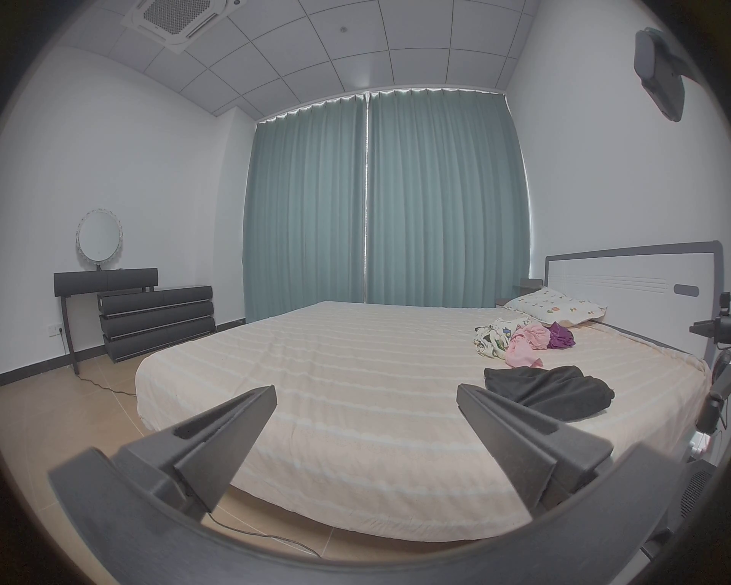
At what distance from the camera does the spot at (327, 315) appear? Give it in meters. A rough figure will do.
1.2
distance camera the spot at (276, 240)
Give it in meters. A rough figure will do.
2.2
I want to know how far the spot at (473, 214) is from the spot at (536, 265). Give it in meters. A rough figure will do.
0.8
